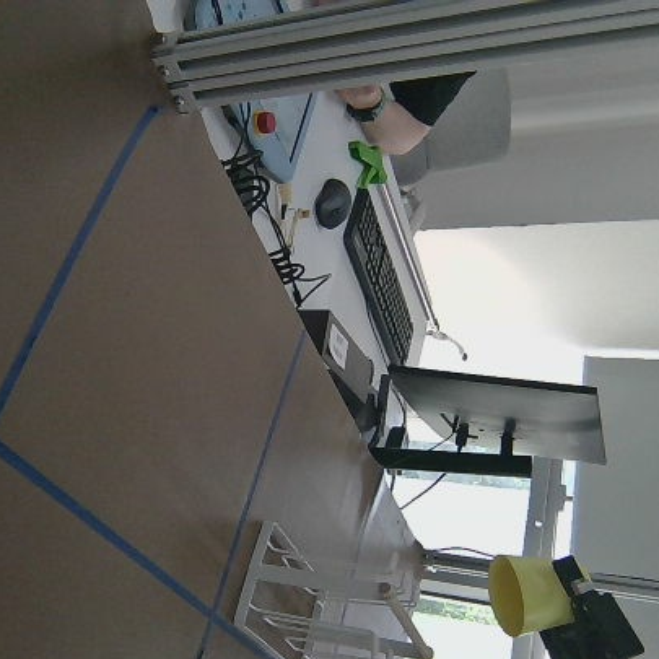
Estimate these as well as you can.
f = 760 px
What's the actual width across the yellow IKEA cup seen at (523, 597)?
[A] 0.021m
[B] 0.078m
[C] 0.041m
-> [B]
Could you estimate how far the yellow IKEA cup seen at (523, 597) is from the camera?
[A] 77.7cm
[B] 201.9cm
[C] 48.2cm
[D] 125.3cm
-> [A]
